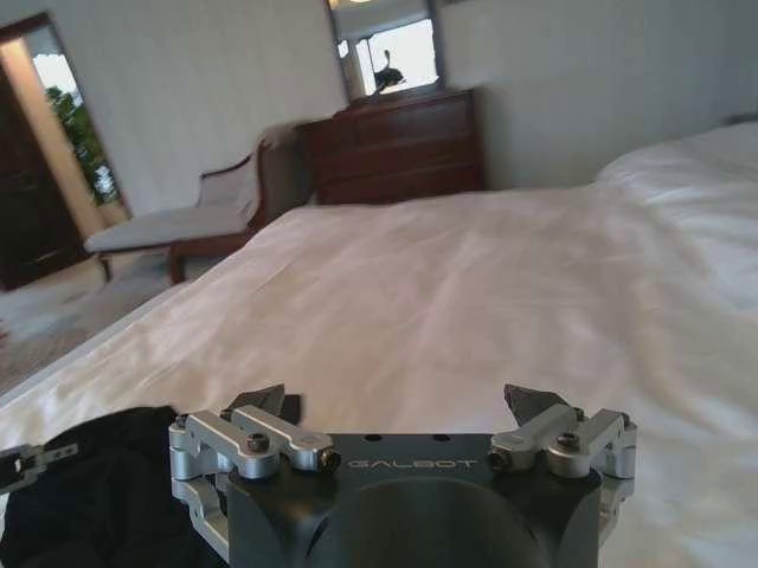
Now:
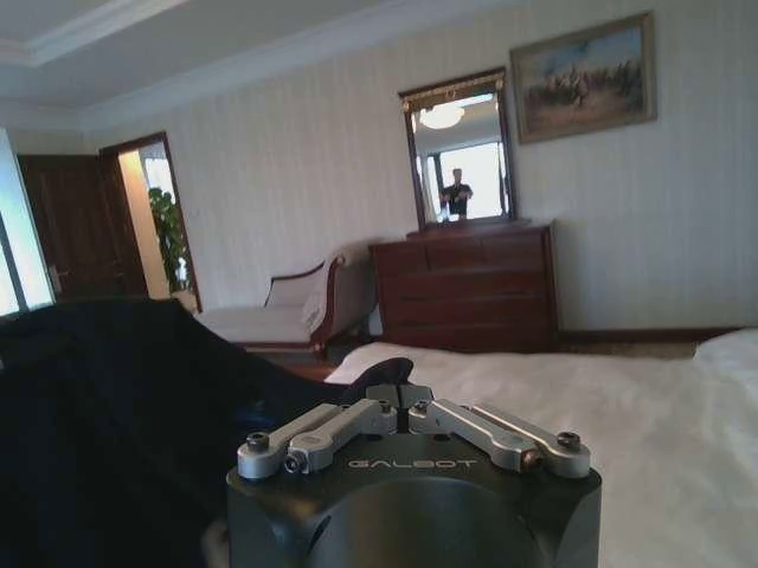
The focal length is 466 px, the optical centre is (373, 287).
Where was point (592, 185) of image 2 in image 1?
[518, 45]
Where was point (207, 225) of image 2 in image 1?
[122, 124]
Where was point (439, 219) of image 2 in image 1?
[368, 94]
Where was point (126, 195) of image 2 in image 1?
[18, 97]
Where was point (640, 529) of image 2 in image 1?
[520, 284]
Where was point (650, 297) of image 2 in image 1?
[575, 158]
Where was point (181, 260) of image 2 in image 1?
[101, 171]
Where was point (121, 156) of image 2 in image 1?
[3, 47]
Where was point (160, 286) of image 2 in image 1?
[82, 201]
